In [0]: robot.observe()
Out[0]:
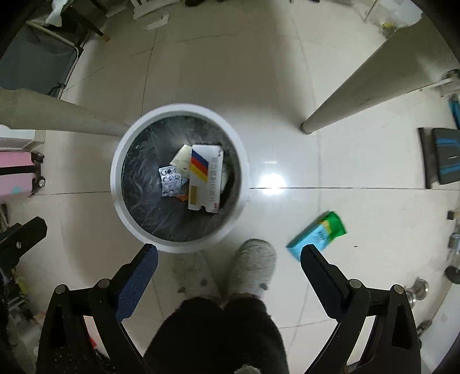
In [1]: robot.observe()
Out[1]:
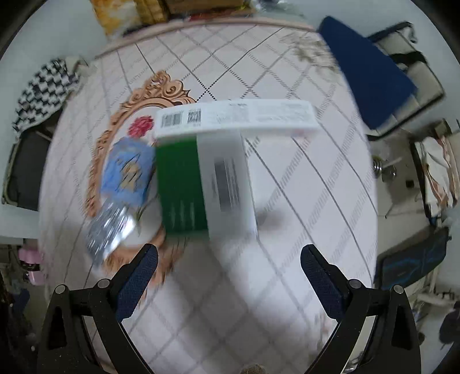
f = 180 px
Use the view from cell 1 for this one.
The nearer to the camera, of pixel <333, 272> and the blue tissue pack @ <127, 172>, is pixel <333, 272>.
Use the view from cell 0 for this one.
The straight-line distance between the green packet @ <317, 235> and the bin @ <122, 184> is fifty-two centimetres.
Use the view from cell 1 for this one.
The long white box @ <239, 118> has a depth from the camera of twenty-three centimetres.
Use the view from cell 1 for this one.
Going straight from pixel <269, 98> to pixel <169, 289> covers thirty centimetres.
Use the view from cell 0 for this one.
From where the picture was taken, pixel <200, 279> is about forty-six centimetres away.
